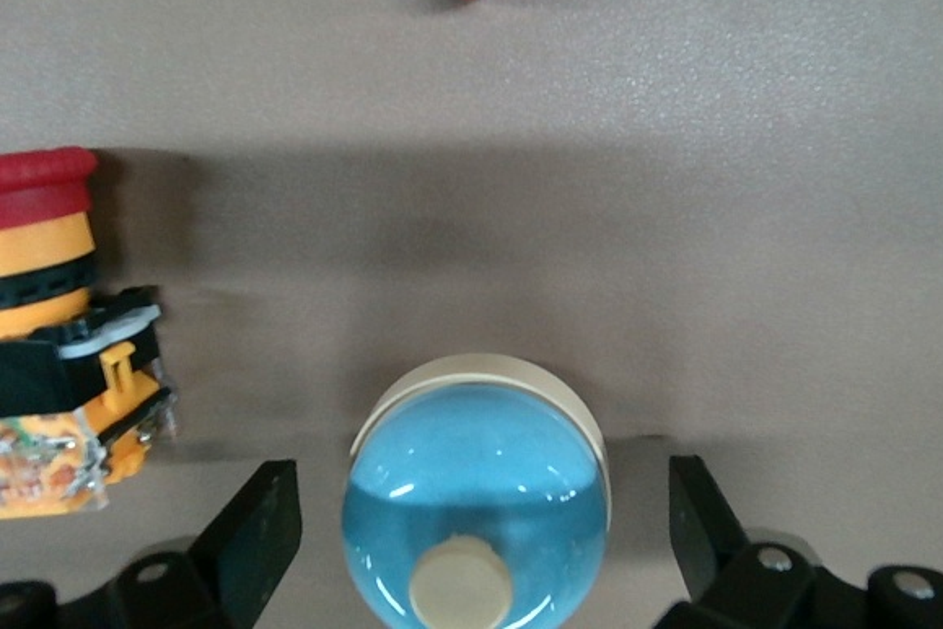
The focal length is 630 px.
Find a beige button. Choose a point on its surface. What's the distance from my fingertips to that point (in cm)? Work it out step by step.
Where the fingertips would meet: pixel (483, 470), depth ~ 16.4 cm
Beige button: pixel (461, 589), depth ~ 11.6 cm
Ahead = object depth - fingertip depth = 11.6 - 16.4 = -4.8 cm
Right of the fingertips ~ -0.1 cm
Down from the fingertips ~ 0.5 cm
Distance = sqrt(ahead**2 + right**2 + down**2) = sqrt((-4.8)**2 + (-0.1)**2 + 0.5**2) = 4.8 cm
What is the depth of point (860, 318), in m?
0.147
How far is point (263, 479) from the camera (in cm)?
13.6
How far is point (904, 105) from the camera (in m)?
0.139
